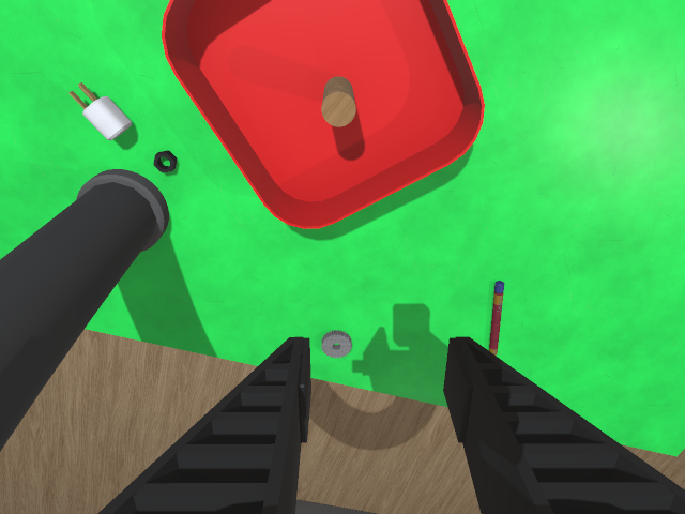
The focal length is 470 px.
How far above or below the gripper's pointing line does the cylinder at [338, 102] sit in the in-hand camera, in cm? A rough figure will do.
up 3 cm
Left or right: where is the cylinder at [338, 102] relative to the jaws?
left
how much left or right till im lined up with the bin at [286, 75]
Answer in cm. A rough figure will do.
left 6 cm
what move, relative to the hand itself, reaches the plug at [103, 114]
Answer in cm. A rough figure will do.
left 23 cm; up 1 cm; forward 35 cm
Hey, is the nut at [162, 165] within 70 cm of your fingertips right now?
yes
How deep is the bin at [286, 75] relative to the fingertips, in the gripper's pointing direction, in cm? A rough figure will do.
37 cm
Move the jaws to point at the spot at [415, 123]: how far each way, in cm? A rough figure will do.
right 6 cm; up 0 cm
